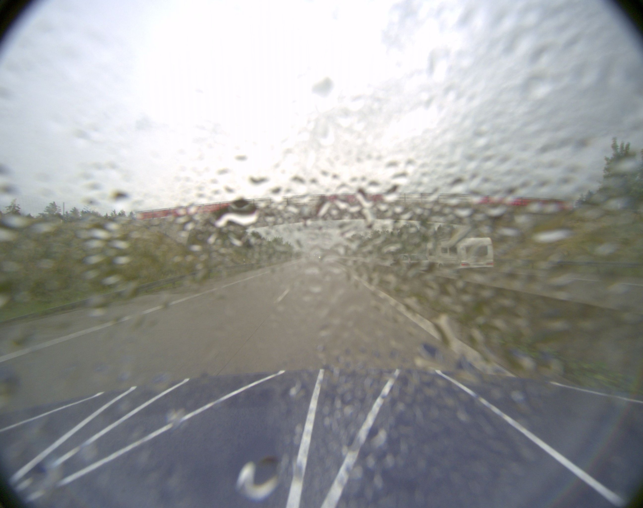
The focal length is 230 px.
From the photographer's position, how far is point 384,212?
92.9 ft

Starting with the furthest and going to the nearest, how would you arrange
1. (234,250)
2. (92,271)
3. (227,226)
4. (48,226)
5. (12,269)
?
(234,250), (227,226), (48,226), (92,271), (12,269)

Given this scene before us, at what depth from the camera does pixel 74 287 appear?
11011mm

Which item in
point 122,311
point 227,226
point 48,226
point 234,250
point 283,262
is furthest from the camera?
point 283,262

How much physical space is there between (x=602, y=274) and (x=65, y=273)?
1130 inches

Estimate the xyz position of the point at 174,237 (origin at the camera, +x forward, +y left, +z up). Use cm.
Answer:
(2659, 1751, 229)

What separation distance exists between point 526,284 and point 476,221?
21.1 metres

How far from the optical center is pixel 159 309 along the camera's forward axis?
7.49 meters

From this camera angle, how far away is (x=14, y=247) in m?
11.0

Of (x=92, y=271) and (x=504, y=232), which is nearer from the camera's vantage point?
(x=92, y=271)

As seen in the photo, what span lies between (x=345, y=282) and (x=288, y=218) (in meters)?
18.4

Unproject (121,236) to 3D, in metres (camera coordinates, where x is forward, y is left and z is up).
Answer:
(18.86, 16.80, 1.72)

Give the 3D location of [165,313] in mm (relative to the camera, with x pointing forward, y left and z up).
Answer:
(6845, 4778, -1740)

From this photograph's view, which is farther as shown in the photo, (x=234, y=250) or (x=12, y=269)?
(x=234, y=250)

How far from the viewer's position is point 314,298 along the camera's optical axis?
8.14 metres

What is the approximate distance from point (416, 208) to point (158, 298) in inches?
1017

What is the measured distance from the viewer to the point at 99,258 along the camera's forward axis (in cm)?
1446

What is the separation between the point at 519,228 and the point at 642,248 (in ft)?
41.6

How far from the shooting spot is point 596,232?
62.3 feet

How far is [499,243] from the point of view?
1308 centimetres

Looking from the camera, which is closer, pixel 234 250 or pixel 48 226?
pixel 48 226

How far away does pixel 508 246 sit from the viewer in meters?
13.0

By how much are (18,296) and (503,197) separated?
38820 mm
